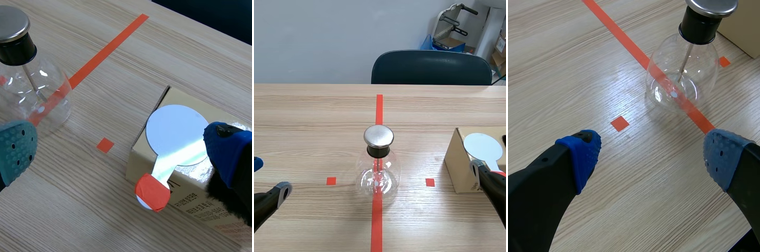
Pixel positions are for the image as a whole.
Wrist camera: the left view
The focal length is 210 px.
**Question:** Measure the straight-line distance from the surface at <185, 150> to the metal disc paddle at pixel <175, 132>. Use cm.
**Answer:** 2 cm.

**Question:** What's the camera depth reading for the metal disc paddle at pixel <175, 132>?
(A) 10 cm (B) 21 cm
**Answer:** (B) 21 cm

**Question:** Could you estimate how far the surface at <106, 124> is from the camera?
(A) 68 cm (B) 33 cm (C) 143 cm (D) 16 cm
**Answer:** (B) 33 cm

